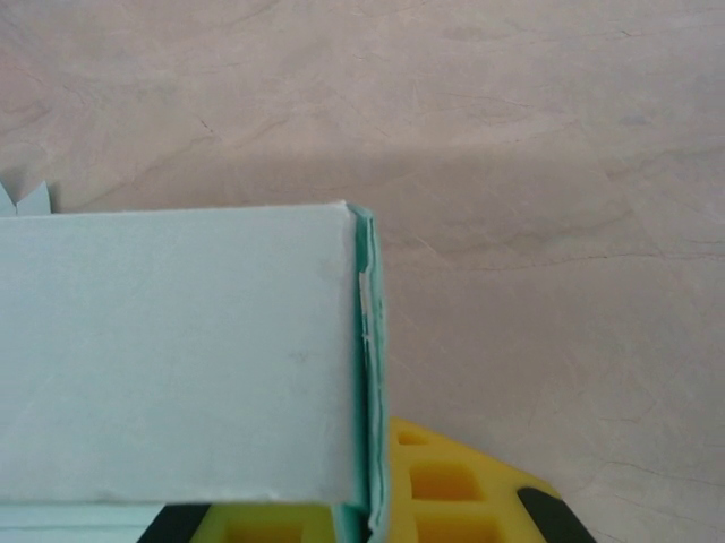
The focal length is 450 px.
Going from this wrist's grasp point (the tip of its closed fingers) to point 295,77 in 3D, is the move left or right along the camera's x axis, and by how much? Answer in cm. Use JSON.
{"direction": "left", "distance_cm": 4.6}

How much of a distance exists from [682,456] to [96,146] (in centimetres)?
42.3

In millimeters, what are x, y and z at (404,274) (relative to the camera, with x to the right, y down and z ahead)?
(25, 1, 230)

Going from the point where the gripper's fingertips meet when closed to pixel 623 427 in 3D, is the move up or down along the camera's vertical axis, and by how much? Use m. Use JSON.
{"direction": "down", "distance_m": 0.026}

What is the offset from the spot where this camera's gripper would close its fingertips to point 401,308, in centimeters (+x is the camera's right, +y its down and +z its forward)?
(2.1, -1.7, 13.0)

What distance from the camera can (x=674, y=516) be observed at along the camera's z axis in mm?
159

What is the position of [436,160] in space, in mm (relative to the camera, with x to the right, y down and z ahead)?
(45, -64, 252)

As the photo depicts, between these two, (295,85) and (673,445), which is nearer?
(673,445)

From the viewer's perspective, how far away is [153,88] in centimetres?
36.7

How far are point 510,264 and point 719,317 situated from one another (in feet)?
0.278

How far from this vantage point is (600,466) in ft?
0.564

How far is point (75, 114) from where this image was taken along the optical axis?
1.272 feet

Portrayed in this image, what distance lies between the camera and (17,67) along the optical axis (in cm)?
45.7

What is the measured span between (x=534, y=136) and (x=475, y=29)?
0.310 ft

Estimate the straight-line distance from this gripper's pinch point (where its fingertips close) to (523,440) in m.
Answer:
0.118

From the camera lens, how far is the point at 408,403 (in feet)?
0.670

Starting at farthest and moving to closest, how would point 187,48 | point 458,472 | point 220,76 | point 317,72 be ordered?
point 187,48 > point 220,76 > point 317,72 > point 458,472

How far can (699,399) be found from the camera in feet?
0.560

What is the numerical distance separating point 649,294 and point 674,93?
0.111m

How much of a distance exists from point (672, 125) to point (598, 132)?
32 millimetres

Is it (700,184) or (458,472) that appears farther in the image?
(700,184)

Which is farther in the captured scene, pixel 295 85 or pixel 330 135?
pixel 295 85

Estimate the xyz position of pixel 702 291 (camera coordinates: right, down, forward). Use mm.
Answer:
(145, 8, 185)

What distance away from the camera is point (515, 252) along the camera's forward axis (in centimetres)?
21.6

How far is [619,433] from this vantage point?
0.572 feet

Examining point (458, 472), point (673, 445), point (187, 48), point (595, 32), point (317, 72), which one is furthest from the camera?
point (187, 48)
